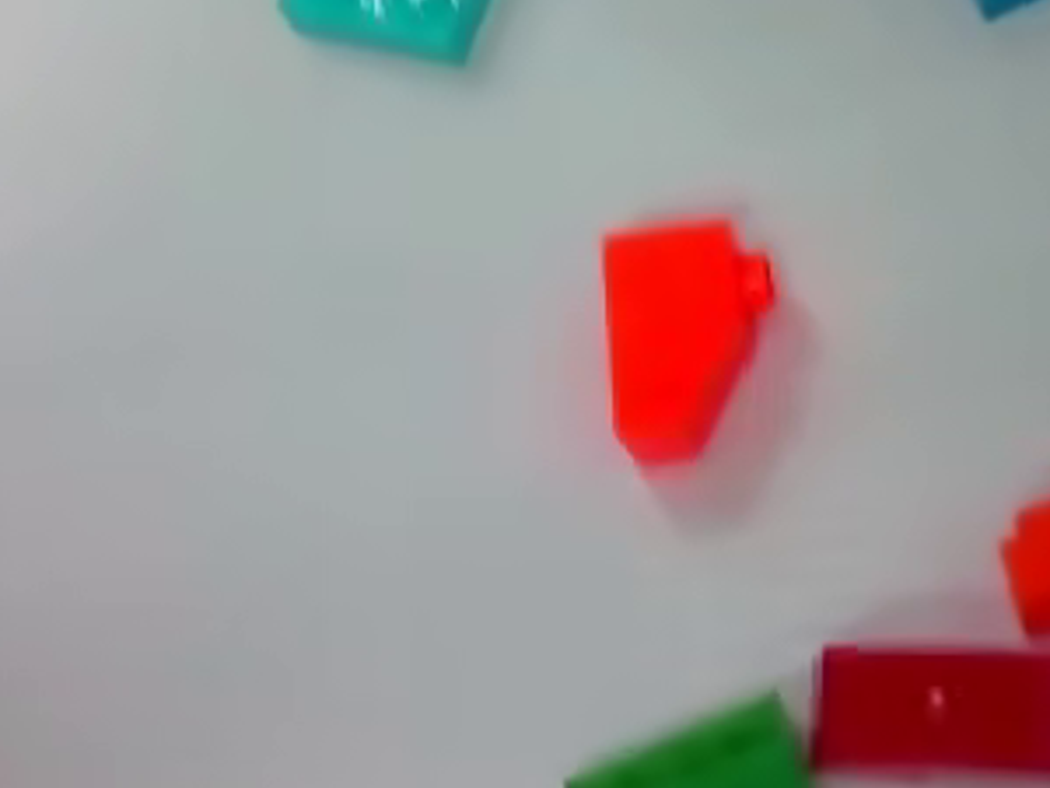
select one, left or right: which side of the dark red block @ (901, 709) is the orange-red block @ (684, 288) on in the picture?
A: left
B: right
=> A
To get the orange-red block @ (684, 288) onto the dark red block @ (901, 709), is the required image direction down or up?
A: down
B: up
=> A
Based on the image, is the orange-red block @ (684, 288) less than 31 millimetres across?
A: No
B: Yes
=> B
